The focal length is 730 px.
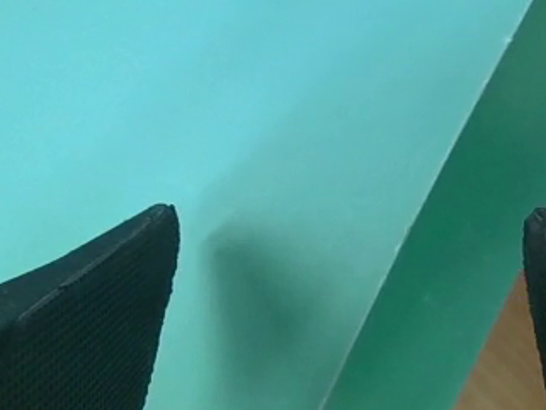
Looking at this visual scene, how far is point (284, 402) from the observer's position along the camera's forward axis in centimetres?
14.8

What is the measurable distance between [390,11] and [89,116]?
78mm

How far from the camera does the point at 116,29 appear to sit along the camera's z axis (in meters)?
0.187

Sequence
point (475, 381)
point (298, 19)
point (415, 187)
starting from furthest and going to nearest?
point (475, 381)
point (298, 19)
point (415, 187)

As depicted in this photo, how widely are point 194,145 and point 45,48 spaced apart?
0.056m

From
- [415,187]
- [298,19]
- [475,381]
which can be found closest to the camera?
[415,187]

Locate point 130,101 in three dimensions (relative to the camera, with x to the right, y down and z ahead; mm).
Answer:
(-33, -25, 179)

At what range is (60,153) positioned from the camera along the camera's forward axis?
0.606ft

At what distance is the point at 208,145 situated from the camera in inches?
6.57

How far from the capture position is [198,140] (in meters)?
0.168

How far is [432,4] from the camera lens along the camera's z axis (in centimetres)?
15.3

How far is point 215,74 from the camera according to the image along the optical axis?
0.171 meters

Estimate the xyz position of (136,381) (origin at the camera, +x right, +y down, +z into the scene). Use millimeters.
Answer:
(-23, 30, 133)

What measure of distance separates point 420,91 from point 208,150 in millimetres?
49

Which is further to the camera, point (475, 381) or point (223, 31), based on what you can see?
point (475, 381)

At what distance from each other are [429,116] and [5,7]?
0.410ft

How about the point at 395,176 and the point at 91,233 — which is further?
the point at 91,233

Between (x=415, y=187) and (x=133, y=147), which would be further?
(x=133, y=147)

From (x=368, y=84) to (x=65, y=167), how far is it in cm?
7.7

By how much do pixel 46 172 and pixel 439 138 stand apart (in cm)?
9.6

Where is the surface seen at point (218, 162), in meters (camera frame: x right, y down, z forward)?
(-0.011, -0.010, 0.164)

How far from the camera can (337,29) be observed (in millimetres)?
161

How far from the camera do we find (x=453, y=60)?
14.8 cm
